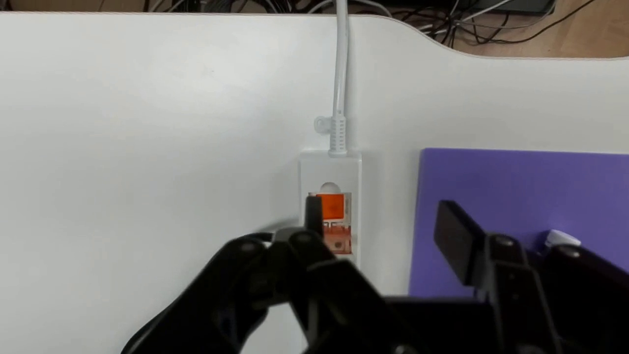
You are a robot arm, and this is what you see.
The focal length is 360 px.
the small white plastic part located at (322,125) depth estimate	290 mm.
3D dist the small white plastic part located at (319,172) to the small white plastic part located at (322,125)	45 mm.
